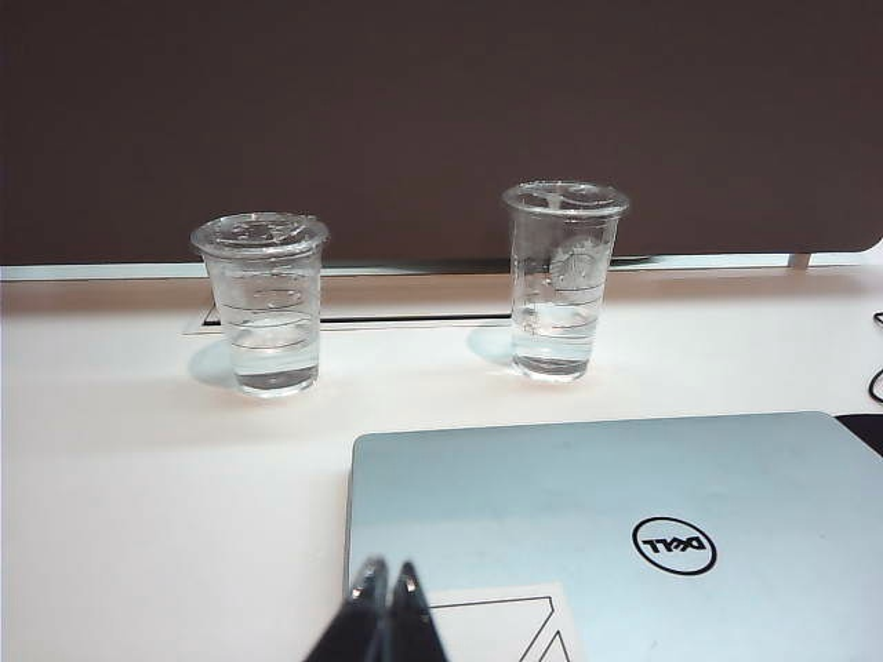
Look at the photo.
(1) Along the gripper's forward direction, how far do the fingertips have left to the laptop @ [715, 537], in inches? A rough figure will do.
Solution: 7 inches.
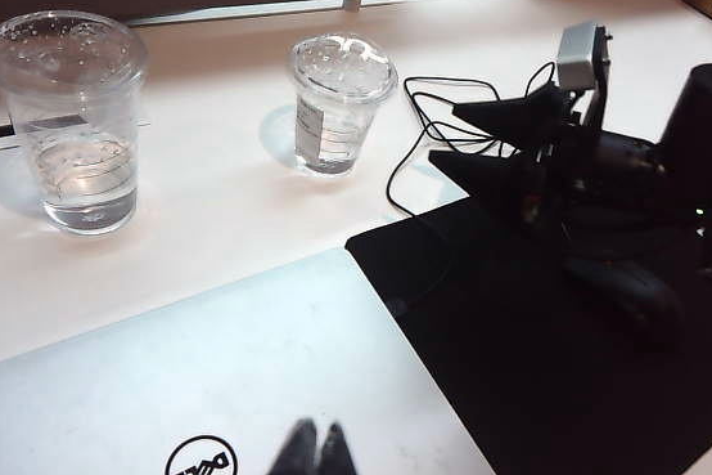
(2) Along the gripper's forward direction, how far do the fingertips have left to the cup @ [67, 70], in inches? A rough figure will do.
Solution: 11 inches.
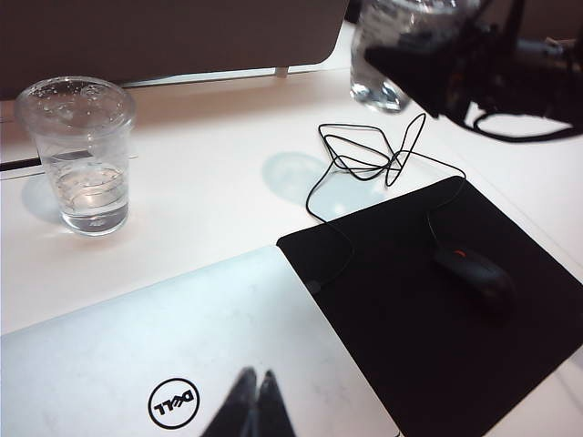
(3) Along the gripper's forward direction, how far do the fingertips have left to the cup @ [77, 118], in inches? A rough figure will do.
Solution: 11 inches.
